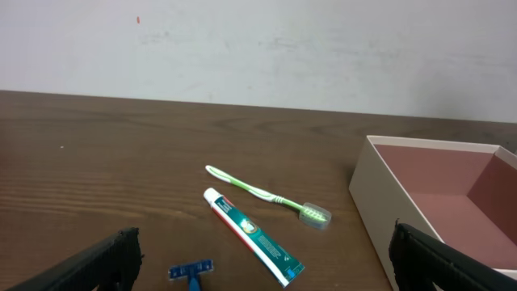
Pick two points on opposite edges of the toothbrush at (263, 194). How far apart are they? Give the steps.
Physical size ≈ 18.5 cm
Edges: (206, 170), (328, 222)
Size in the image = sqrt((328 - 206)^2 + (222 - 170)^2) = 133 px
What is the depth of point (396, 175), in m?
0.381
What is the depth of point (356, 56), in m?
0.564
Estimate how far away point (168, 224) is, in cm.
30.6
